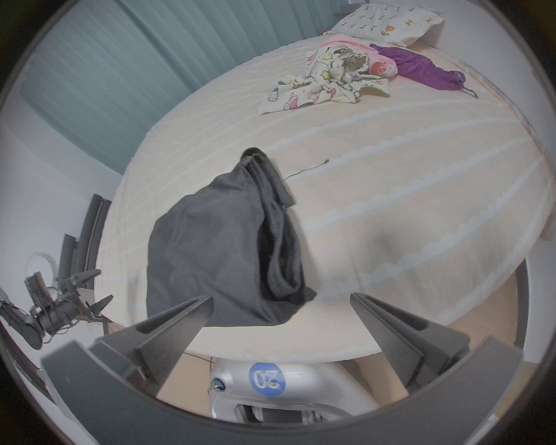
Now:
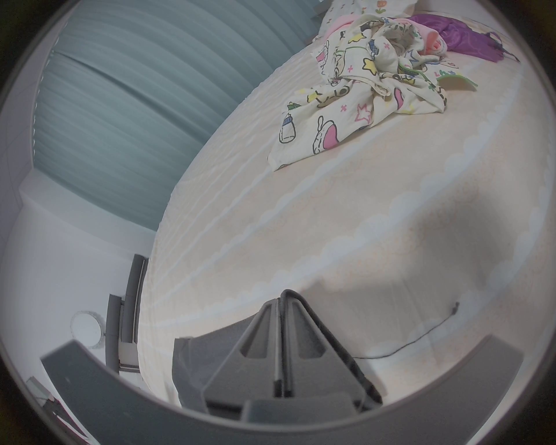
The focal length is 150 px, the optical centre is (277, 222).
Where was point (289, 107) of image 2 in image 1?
[279, 83]
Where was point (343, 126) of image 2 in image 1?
[300, 99]
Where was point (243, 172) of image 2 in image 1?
[238, 114]
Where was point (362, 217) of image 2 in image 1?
[295, 133]
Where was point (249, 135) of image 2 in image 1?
[245, 93]
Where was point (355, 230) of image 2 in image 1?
[291, 137]
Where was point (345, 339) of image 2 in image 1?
[278, 171]
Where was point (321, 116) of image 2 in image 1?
[293, 92]
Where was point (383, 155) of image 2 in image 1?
[313, 115]
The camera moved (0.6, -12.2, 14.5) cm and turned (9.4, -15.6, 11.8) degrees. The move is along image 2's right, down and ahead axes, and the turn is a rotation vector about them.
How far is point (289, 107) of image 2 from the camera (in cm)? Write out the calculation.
Same point in image 1: (279, 83)
Lens distortion: too large to triangulate
Estimated depth ≈ 19.3 cm
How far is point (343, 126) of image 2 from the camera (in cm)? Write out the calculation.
Same point in image 1: (300, 99)
Lens distortion: too large to triangulate
Estimated depth ≈ 12.3 cm
